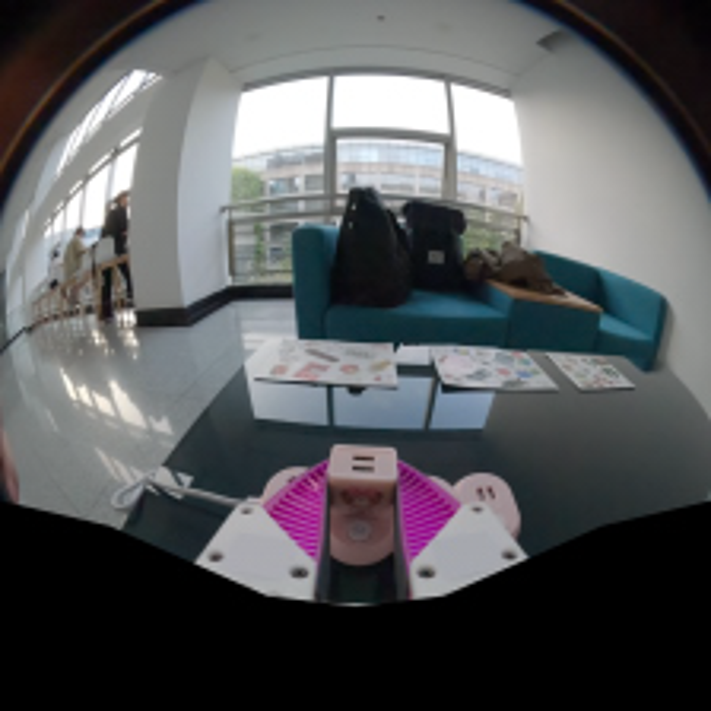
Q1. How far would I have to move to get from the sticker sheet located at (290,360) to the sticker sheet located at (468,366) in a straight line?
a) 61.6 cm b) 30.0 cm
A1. b

